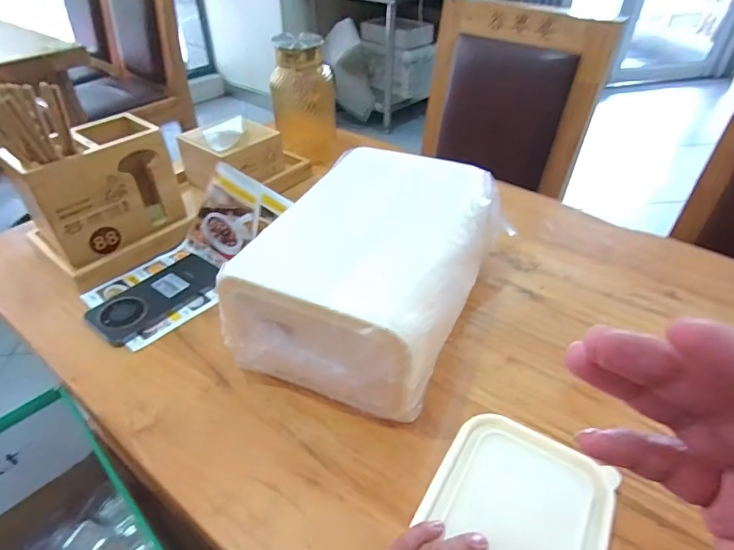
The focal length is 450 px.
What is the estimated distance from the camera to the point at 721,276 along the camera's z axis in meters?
0.683

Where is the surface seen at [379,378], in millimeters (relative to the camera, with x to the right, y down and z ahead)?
(11, 91, 396)

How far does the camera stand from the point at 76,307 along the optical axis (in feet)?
1.820

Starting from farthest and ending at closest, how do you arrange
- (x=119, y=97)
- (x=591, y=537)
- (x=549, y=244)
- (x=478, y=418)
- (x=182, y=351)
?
(x=119, y=97), (x=549, y=244), (x=182, y=351), (x=478, y=418), (x=591, y=537)

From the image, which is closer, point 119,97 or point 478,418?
point 478,418

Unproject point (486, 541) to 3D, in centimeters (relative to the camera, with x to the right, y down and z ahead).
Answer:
(9.2, 20.5, 34.8)

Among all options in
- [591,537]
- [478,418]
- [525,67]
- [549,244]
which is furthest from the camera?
[525,67]

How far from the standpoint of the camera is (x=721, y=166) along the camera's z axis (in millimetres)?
944

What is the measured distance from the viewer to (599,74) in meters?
1.018

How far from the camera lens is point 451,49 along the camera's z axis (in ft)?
3.965

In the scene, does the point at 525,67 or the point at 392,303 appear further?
the point at 525,67

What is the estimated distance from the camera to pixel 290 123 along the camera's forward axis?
0.850m

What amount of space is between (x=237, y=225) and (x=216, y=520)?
349 millimetres

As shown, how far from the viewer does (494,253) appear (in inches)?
25.70

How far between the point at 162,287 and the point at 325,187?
24.6 cm

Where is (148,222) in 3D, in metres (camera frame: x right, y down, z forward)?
(-0.304, -0.073, 0.629)

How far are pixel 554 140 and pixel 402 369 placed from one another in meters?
0.984

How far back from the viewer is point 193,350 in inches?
20.04

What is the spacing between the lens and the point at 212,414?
447mm

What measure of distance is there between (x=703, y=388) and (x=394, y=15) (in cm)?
278.1

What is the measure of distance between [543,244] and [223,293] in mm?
489

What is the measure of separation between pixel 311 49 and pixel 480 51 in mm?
606

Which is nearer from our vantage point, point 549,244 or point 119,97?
point 549,244
